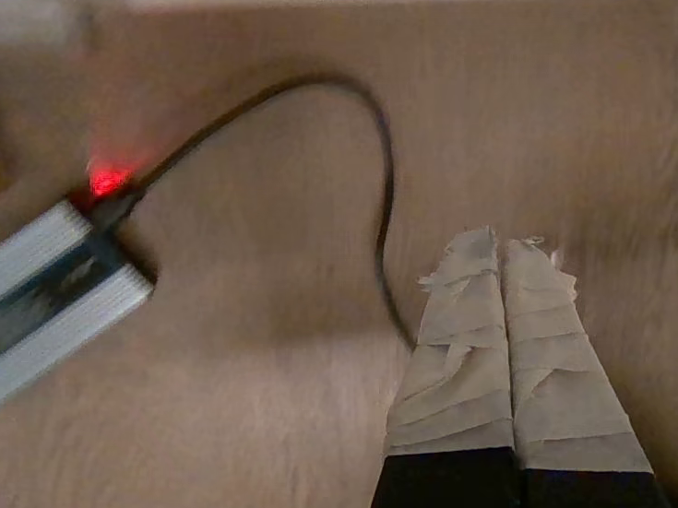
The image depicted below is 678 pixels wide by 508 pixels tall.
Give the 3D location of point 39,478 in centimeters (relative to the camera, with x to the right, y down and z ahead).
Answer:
(-30.2, 23.1, 65.2)

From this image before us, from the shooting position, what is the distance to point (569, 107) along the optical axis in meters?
0.609

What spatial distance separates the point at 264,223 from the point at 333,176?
0.081 metres

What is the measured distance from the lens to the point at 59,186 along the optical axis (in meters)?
0.568

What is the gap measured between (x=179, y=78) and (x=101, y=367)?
291 mm

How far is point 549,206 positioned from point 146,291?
0.419m

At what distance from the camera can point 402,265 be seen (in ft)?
2.085

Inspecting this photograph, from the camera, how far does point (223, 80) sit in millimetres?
555

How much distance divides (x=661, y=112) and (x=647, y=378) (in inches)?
13.80

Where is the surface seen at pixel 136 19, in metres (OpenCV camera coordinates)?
(-0.164, -0.194, 0.531)

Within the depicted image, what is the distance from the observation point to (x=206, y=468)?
67.9 centimetres

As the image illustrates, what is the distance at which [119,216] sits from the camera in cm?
56.3

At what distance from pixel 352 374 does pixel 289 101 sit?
29.8cm

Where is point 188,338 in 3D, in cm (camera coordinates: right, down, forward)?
(-14.8, 8.6, 62.9)

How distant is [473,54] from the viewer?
57.9 centimetres

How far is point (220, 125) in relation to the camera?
0.562 metres

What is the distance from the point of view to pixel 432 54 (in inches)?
22.56

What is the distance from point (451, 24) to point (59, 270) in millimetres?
412
